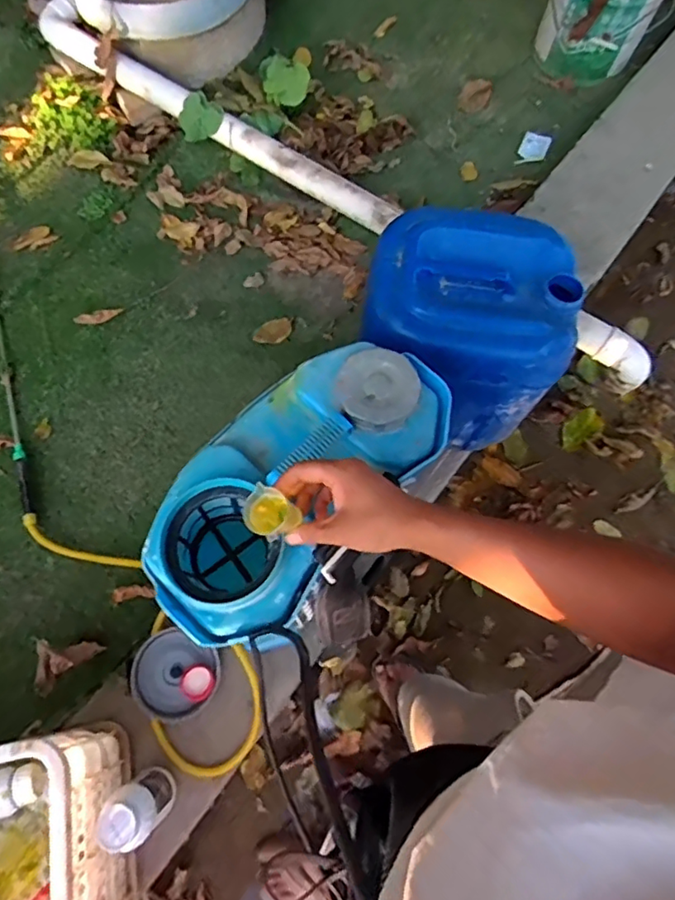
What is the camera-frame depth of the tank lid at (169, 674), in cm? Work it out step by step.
Edge pixels: (174, 627), (174, 721)
True size parallel to the image plane ≈ 15.0 cm
Size in pixels = 721 − 627 = 94 px
Focal length ≈ 570 px
Distance = focal length × true size / size in pixels = 570 × 15.0 / 94 = 91.0 cm
